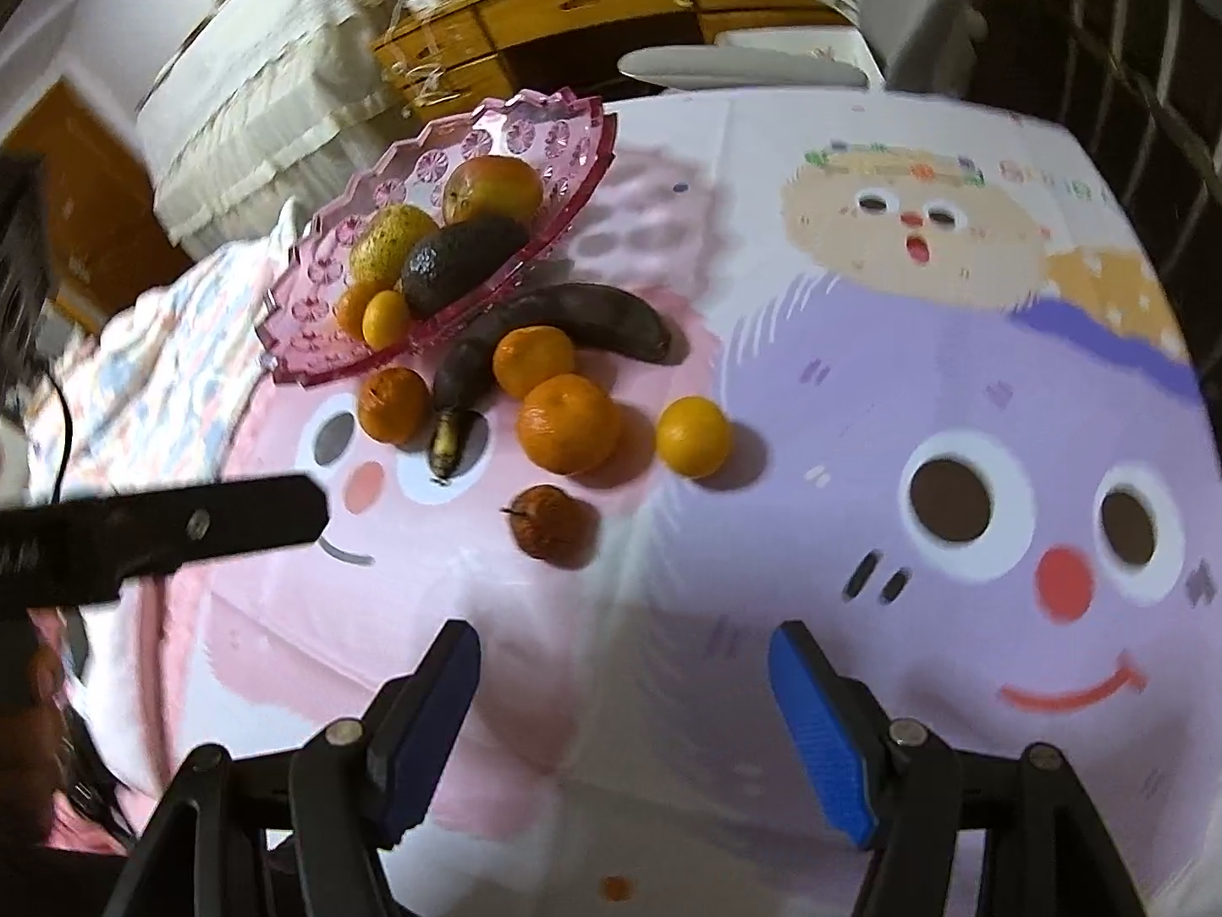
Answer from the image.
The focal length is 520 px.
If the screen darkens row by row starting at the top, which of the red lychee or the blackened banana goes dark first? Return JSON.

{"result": "the blackened banana"}

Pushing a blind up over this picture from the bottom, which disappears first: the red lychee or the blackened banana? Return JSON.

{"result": "the red lychee"}

